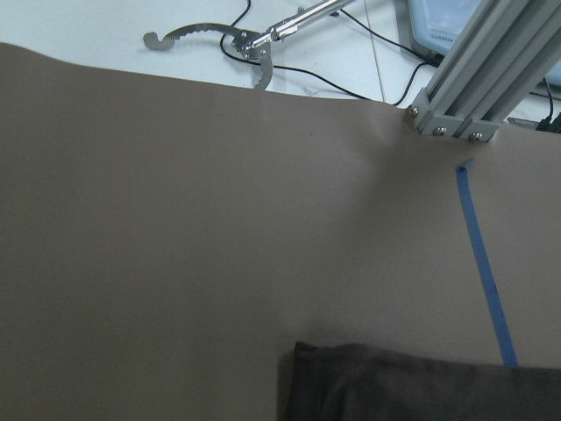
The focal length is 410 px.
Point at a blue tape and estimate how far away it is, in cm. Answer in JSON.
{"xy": [489, 287], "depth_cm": 27.8}
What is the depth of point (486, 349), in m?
0.255
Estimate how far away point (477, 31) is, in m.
0.271
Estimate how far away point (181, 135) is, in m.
0.295
